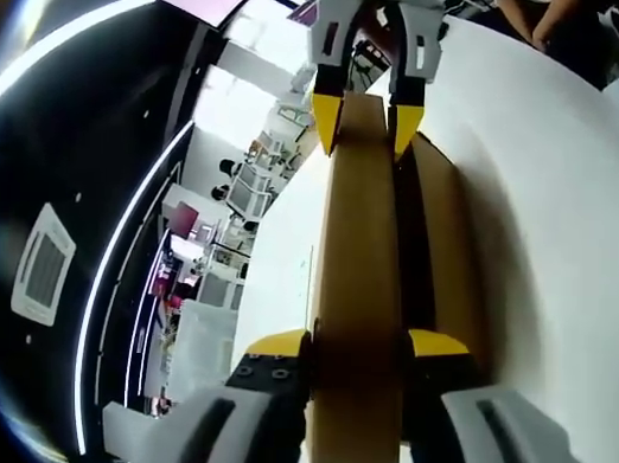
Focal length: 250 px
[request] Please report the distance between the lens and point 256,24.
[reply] 320.2 centimeters.
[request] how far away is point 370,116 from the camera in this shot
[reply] Around 19.9 centimeters.
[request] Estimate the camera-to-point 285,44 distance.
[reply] That's 349.1 centimeters.
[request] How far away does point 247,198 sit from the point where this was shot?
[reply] 270.0 centimeters from the camera.
